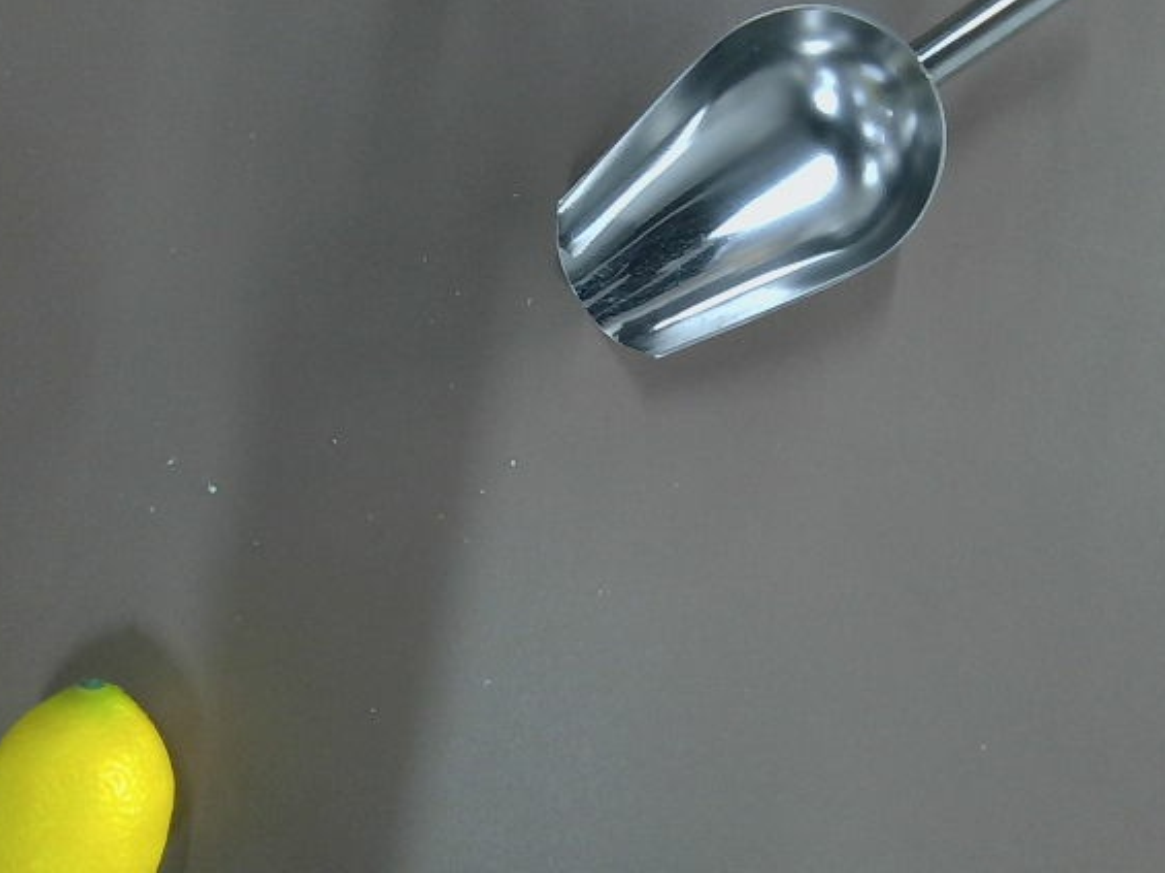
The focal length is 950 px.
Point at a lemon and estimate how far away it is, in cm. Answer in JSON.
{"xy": [77, 785], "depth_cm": 32.5}
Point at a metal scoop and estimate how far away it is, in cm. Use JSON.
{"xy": [786, 162], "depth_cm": 35.3}
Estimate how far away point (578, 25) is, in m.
0.377
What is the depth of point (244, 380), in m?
0.375
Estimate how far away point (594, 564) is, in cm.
37.7
